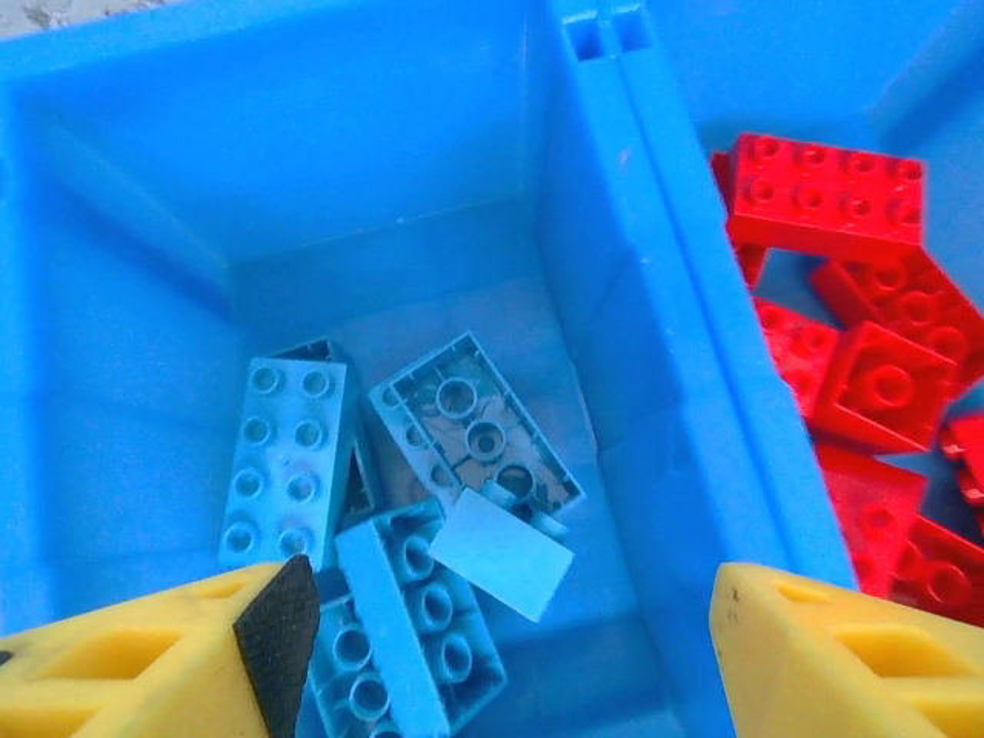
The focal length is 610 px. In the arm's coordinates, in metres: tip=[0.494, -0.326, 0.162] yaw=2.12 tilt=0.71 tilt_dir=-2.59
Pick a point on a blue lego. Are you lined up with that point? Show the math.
Blue lego: pixel (435, 657)
Going straight down, the gripper lands at: (507, 573)
Offset right in the picture ≈ -0.021 m
Offset up in the picture ≈ -0.026 m
Picture right, in the arm's axes = (cos(yaw), sin(yaw)) = (cos(2.12), sin(2.12)) = (-0.522, 0.853)
Picture up, in the arm's axes = (-sin(yaw), cos(yaw)) = (-0.853, -0.522)
Move = offset right × picture right + offset up × picture up = -0.021 × (-0.522, 0.853) + (-0.026) × (-0.853, -0.522) = (0.033, -0.004) m
Target = tip + move = (0.494, -0.326) + (0.033, -0.004) = (0.527, -0.330) m
Length of the move = √(0.033² + (-0.004)²) = 0.033 m
Lined up (within 0.02 m)? 0.033 ≥ 0.02, so no
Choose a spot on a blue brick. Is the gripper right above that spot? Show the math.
Blue brick: pixel (292, 460)
Going straight down, the gripper lands at: (507, 573)
Offset right in the picture ≈ -0.066 m
Offset up in the picture ≈ 0.031 m
Picture right, in the arm's axes = (cos(yaw), sin(yaw)) = (cos(2.12), sin(2.12)) = (-0.522, 0.853)
Picture up, in the arm's axes = (-sin(yaw), cos(yaw)) = (-0.853, -0.522)
Move = offset right × picture right + offset up × picture up = -0.066 × (-0.522, 0.853) + 0.031 × (-0.853, -0.522) = (0.008, -0.072) m
Target = tip + move = (0.494, -0.326) + (0.008, -0.072) = (0.502, -0.398) m
Length of the move = √(0.008² + (-0.072)²) = 0.072 m
Lined up (within 0.02 m)? 0.072 ≥ 0.02, so no
